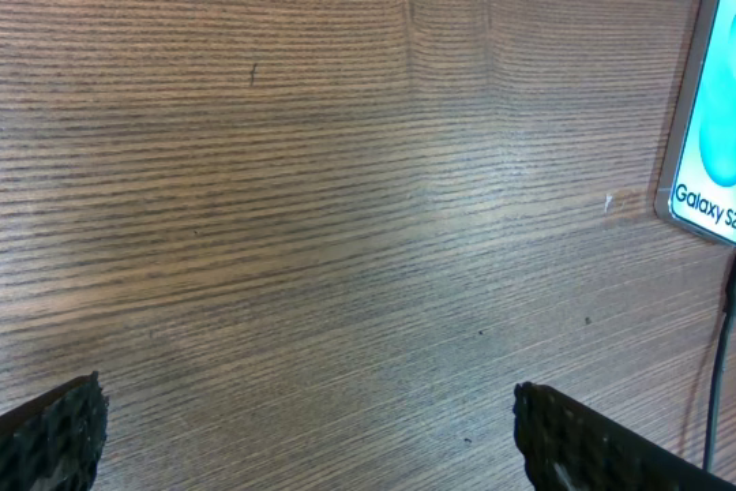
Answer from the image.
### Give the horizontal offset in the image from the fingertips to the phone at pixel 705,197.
right: 0.196 m

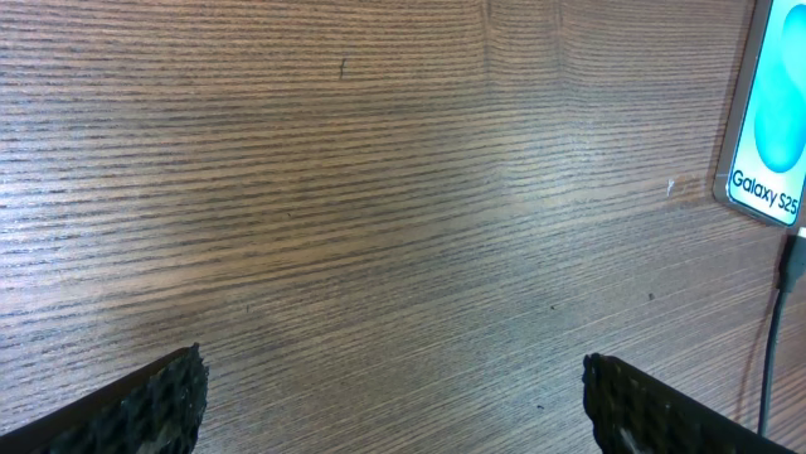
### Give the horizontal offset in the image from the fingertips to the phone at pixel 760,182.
right: 0.196 m

